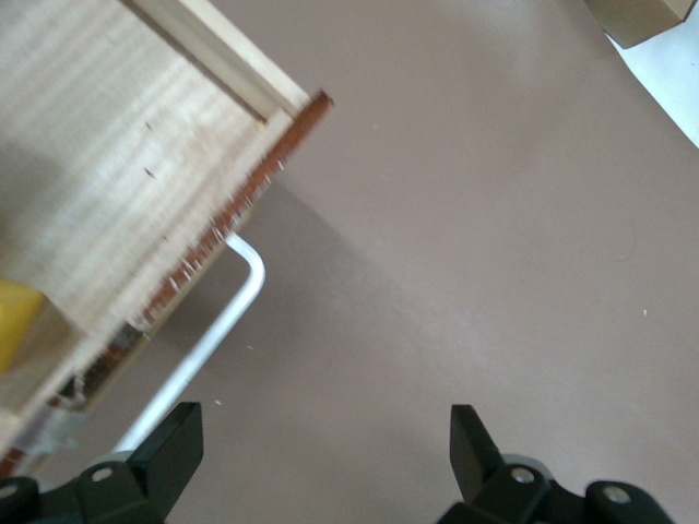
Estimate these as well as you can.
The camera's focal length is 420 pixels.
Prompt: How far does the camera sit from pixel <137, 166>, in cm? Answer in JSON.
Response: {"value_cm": 24.1}

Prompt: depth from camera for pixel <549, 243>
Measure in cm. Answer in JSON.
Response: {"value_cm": 46.9}

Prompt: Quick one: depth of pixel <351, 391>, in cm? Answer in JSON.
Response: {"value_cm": 40.8}

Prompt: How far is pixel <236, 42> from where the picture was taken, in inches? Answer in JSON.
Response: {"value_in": 8.5}

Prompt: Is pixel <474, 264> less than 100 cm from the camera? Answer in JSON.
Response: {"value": true}

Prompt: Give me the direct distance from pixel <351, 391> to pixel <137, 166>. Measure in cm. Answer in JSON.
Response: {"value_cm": 27.3}

